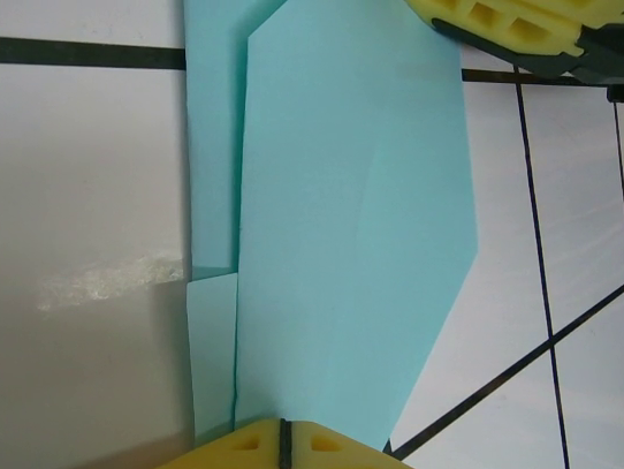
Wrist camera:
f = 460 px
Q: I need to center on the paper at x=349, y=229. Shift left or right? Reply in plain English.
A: Aligning the TCP with the paper at x=349, y=229 requires a shift to the right.
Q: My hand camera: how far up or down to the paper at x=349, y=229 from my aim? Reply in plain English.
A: Looking through the wrist camera, the vertical separation between the gripper's forward line and the paper at x=349, y=229 is 0.033m up.
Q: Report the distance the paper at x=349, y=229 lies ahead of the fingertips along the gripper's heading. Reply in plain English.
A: The gripper's remaining advance to be level with the paper at x=349, y=229 is 0.037m.
